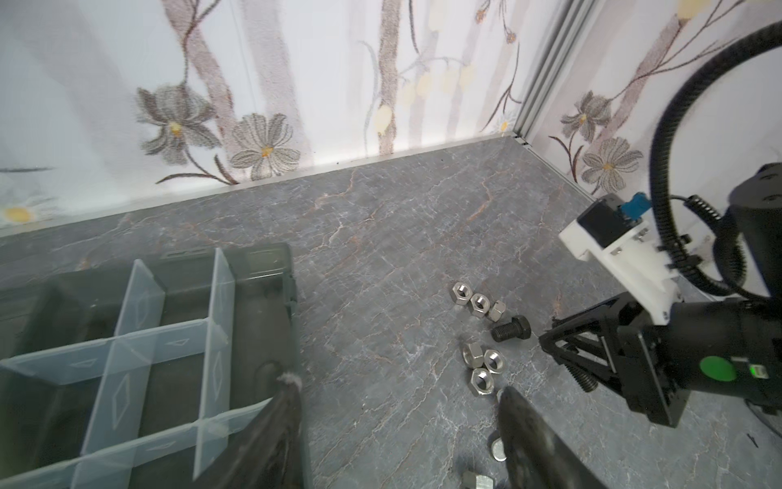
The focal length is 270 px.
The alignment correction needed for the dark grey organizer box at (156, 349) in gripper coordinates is 20.2 centimetres left and 9.0 centimetres down.
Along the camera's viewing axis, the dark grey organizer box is 22.8 centimetres out.
